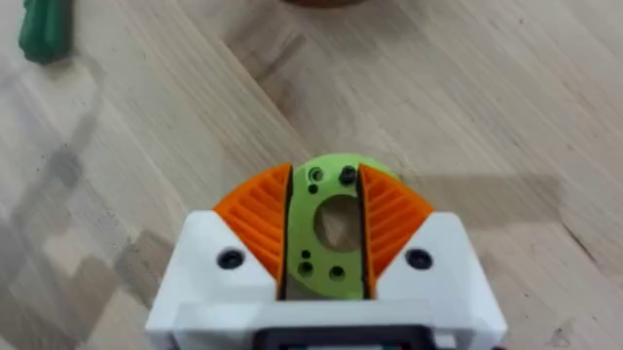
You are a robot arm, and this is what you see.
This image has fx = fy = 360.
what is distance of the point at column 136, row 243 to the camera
Estimated at 246 millimetres.
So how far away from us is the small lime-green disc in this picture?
I'd say 231 millimetres.
